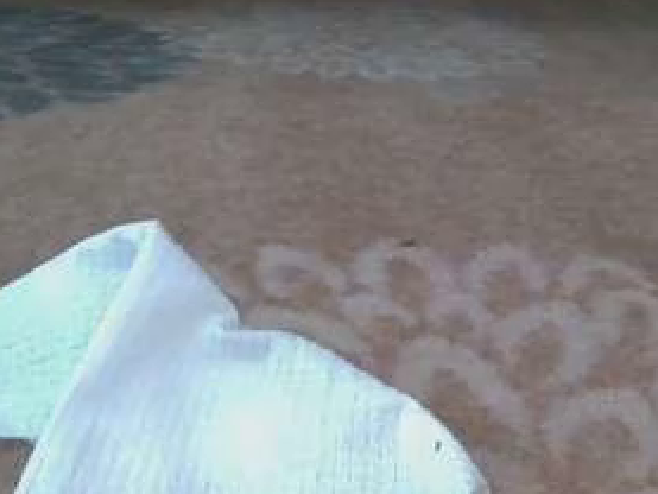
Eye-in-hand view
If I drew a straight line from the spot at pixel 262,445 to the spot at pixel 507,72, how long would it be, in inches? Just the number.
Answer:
20.6
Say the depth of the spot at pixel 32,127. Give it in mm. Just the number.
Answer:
538
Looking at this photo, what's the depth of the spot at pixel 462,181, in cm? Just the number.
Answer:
48.1
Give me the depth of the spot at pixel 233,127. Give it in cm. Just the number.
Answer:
55.4
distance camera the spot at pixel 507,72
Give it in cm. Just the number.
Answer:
70.9
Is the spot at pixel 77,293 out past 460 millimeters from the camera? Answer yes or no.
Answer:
No.
